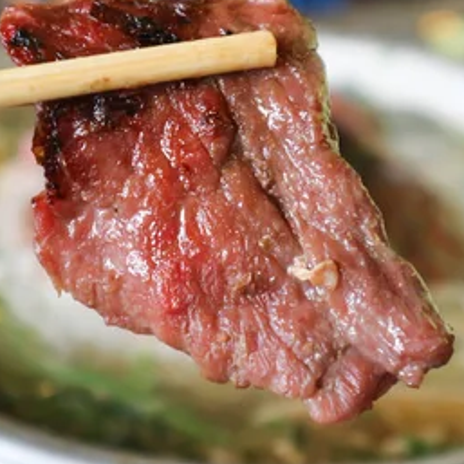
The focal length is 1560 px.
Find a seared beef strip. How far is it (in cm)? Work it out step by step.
Pixel: (222, 208)
Opposite edges: (35, 6), (385, 389)
Span in the image = √((385 - 35)² + (389 - 6)²) = 519 px
Real span ≈ 9.5 cm
Distance from the camera = focal length × real span / span in the image = 1560 × 9.5 / 519 = 28.6 cm
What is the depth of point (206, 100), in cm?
28.5
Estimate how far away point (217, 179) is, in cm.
28.7
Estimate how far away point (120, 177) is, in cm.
28.7
